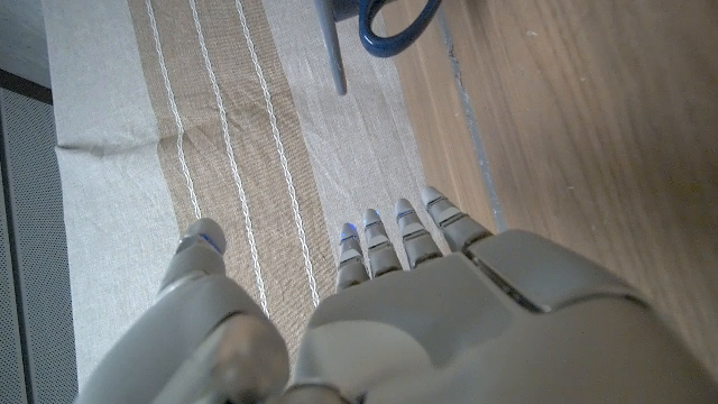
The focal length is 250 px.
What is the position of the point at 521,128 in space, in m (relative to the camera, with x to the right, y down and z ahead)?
(0.114, -0.050, 0.171)

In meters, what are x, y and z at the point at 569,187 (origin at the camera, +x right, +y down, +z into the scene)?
(0.122, -0.011, 0.142)

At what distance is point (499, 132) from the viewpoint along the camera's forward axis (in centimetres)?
19.8

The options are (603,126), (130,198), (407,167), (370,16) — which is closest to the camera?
(603,126)

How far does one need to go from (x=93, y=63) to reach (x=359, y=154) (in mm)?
701

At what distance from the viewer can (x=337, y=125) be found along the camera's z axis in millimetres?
530

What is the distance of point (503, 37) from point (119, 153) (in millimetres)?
756

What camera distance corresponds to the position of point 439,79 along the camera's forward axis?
29.9cm

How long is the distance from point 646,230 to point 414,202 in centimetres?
39.8

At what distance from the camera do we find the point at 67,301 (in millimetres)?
564

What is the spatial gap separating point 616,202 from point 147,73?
0.835 m

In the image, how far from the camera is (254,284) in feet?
1.706

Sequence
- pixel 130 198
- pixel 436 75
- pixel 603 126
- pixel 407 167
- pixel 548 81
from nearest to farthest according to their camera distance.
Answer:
pixel 603 126 → pixel 548 81 → pixel 436 75 → pixel 407 167 → pixel 130 198

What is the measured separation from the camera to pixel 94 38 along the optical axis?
24.61 inches

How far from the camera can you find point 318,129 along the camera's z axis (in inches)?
20.97

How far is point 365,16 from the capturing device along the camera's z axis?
16.8cm

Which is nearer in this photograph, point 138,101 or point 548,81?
point 548,81

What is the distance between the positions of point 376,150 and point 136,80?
1.969 ft

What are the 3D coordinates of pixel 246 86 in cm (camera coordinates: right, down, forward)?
(-24.4, -25.3, 56.6)

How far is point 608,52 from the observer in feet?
0.339

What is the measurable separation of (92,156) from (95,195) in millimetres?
83

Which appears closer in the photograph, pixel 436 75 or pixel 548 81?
pixel 548 81

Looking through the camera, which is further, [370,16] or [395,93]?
[395,93]
